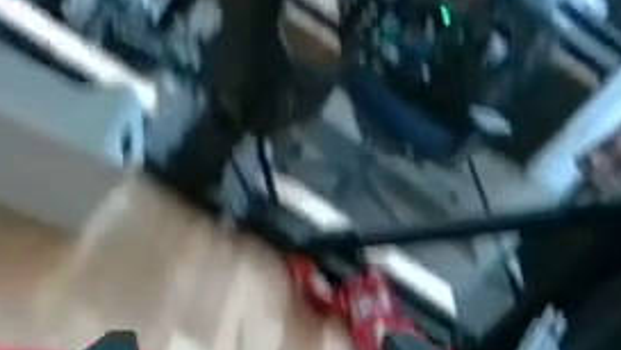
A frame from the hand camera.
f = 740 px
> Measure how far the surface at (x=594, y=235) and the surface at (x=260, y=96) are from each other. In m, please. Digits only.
0.334
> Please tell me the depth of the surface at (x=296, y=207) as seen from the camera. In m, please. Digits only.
0.843
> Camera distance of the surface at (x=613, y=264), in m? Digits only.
0.730
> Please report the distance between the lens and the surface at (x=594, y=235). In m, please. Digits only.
0.721
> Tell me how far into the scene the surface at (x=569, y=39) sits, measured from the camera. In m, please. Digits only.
3.937
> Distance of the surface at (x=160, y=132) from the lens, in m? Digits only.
0.734
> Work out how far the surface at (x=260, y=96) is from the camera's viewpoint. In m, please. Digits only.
0.665
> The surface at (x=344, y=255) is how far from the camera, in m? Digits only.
0.758
